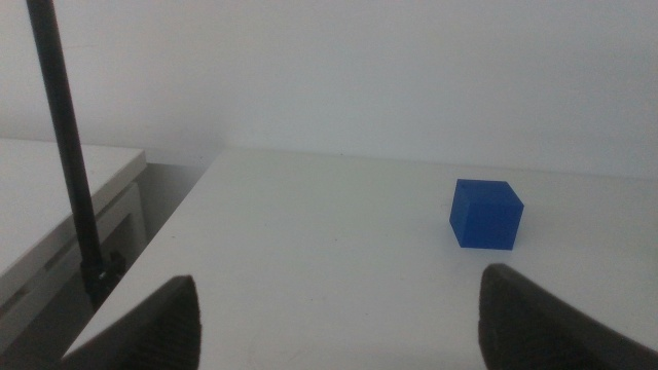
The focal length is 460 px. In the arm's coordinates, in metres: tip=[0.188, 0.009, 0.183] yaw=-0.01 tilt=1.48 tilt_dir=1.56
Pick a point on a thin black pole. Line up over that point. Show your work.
Thin black pole: pixel (67, 154)
Going straight down, the gripper lands: below the picture
Gap right in the picture ≈ -0.243 m
Gap up in the picture ≈ 0.315 m
Picture right, in the arm's axes = (cos(yaw), sin(yaw)) = (cos(-0.01), sin(-0.01)) = (1.000, -0.010)
Picture up, in the arm's axes = (-sin(yaw), cos(yaw)) = (0.010, 1.000)
Move = gap right × picture right + gap up × picture up = -0.243 × (1.000, -0.010) + 0.315 × (0.010, 1.000) = (-0.240, 0.317) m
Goal = tip + move = (0.188, 0.009) + (-0.240, 0.317) = (-0.052, 0.326) m
Length of the move = √((-0.240)² + 0.317²) = 0.398 m
Lined up to begin with (within 0.02 m)? 0.398 ≥ 0.02, so no
